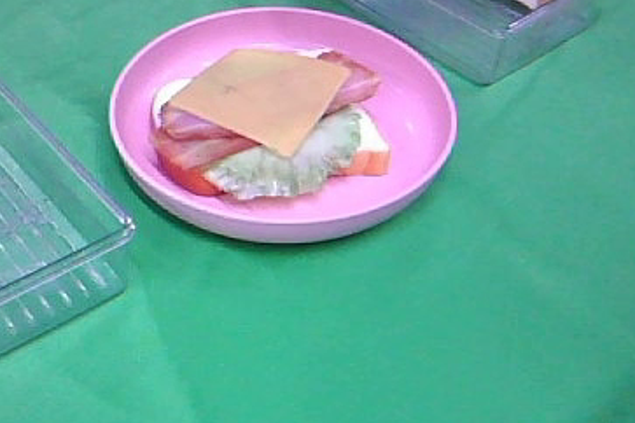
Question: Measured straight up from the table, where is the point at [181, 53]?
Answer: Its height is 2.2 cm.

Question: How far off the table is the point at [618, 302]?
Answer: It's 0.0 cm up.

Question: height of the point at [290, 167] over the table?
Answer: It's 2.3 cm up.

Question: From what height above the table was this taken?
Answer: The camera is at 35.7 cm.

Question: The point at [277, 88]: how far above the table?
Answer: Its height is 3.5 cm.

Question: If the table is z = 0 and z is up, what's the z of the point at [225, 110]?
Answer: It's 3.6 cm up.

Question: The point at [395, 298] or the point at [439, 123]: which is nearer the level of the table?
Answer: It's the point at [395, 298].

